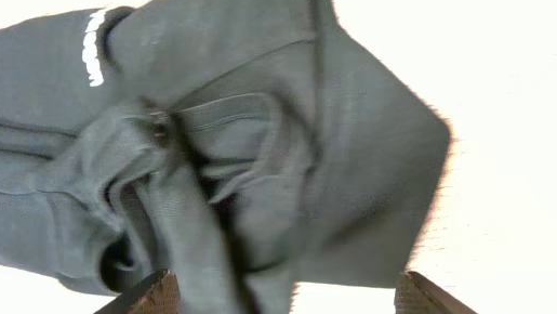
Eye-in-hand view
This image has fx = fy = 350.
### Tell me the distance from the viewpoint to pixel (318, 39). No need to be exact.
21cm

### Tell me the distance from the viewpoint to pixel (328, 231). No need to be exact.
21cm

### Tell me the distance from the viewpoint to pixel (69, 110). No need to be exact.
26cm

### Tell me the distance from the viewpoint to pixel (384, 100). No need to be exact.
20cm

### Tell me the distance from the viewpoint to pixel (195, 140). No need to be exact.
22cm

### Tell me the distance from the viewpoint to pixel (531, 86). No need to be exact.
18cm

